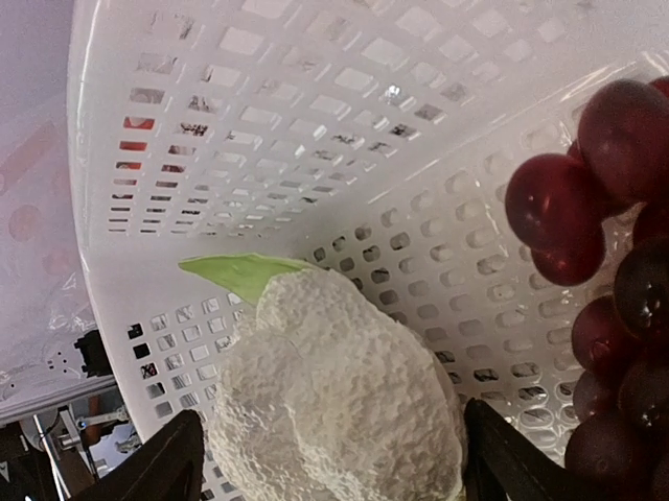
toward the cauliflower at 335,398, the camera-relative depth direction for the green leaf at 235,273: closer
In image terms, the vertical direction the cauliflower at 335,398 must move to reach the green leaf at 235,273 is up.
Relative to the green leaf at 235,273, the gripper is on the right.
